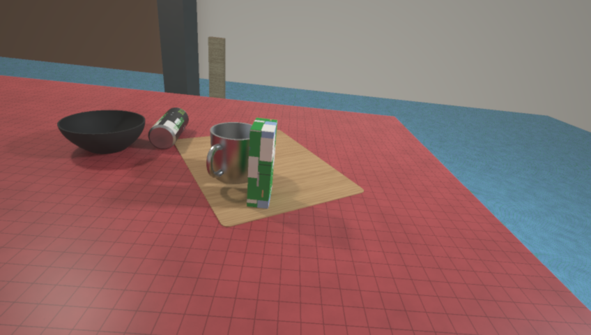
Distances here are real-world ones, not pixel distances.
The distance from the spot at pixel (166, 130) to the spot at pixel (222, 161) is 0.177 m.
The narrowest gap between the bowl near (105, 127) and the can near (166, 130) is 0.011 m.
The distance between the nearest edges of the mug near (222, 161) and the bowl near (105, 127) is 0.157 m.
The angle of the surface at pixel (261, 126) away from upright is 89°.
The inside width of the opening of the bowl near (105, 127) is 0.139 m.
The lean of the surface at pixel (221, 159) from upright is 3°.
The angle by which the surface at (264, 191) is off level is 90°.
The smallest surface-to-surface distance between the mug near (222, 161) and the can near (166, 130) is 0.116 m.
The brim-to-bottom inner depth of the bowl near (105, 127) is 0.053 m.
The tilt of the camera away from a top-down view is 64°.
